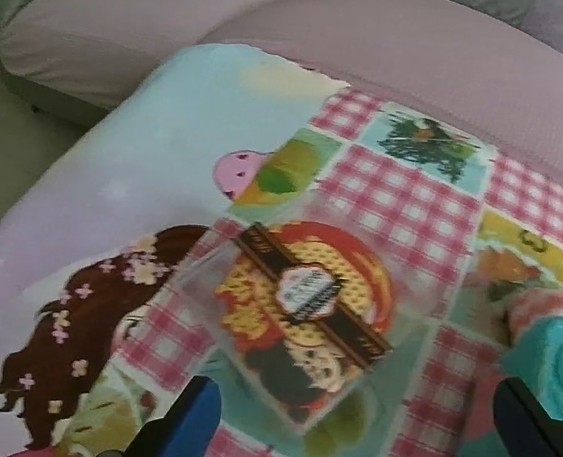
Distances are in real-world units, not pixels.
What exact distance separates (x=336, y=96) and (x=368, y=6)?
33.7cm

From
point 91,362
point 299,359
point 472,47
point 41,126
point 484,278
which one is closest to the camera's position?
point 299,359

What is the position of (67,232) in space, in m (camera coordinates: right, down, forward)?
(-0.168, -0.002, 0.269)

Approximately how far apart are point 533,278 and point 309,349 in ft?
0.67

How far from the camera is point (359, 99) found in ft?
1.24

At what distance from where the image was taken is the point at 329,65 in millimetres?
443

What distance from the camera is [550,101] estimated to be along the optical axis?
0.43 m

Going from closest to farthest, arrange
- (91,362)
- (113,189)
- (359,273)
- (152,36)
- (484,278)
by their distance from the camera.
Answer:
(359,273) → (91,362) → (484,278) → (113,189) → (152,36)

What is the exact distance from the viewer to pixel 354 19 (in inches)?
21.29

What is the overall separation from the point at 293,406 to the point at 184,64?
1.279 feet

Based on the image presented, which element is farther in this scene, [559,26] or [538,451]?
[559,26]

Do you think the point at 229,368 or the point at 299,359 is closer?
the point at 299,359

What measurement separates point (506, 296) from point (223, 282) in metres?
0.20

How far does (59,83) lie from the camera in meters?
0.73

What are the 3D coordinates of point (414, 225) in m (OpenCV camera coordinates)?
(0.099, -0.003, 0.277)

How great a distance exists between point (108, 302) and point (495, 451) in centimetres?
24.0

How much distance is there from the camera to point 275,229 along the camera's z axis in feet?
0.66

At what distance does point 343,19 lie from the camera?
53.9 centimetres

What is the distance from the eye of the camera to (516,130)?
384 millimetres

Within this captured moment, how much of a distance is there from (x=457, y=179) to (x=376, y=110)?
10.9cm

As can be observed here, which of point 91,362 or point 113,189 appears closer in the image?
point 91,362

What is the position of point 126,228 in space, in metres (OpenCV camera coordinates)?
(-0.115, -0.003, 0.271)

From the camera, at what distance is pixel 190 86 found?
38.3cm
